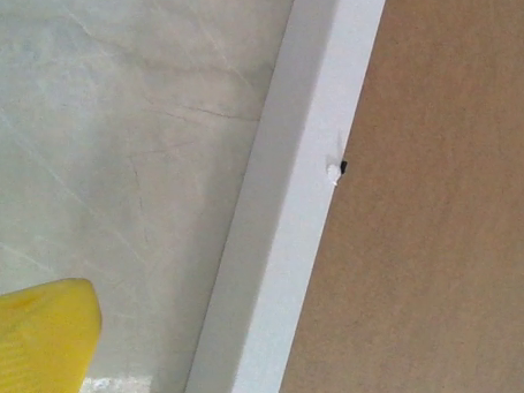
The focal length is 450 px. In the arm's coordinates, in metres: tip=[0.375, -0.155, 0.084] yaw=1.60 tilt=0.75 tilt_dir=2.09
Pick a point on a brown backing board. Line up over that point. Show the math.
Brown backing board: pixel (509, 146)
Going straight down, the gripper lands at: (194, 225)
Offset right in the picture ≈ 0.153 m
Offset up in the picture ≈ 0.012 m
Picture right, in the arm's axes = (cos(yaw), sin(yaw)) = (cos(1.60), sin(1.60)) = (-0.029, 1.000)
Picture up, in the arm's axes = (-sin(yaw), cos(yaw)) = (-1.000, -0.029)
Move = offset right × picture right + offset up × picture up = 0.153 × (-0.029, 1.000) + 0.012 × (-1.000, -0.029) = (-0.016, 0.153) m
Target = tip + move = (0.375, -0.155) + (-0.016, 0.153) = (0.359, -0.002) m
Distance to move = √((-0.016)² + 0.153²) = 0.154 m
Lined up before moving (within 0.02 m)? 0.154 ≥ 0.02, so no
